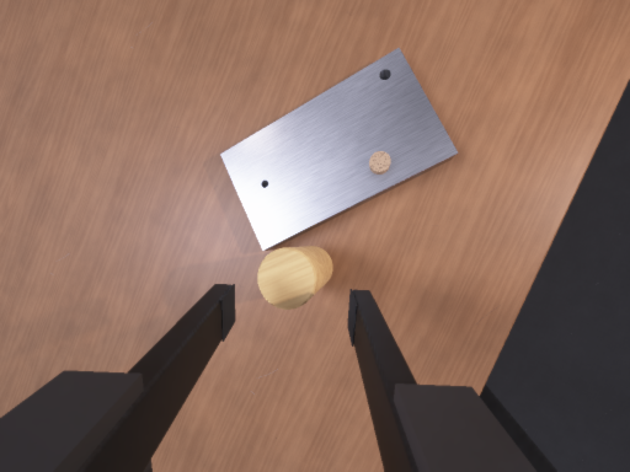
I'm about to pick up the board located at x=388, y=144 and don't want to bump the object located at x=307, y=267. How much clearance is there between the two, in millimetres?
About 12 mm.
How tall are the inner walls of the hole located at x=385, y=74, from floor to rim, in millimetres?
About 10 mm.
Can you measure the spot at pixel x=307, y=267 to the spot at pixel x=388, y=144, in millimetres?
About 129 mm.
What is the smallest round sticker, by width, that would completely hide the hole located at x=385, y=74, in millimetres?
About 9 mm.
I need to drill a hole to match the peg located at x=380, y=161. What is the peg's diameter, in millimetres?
About 17 mm.
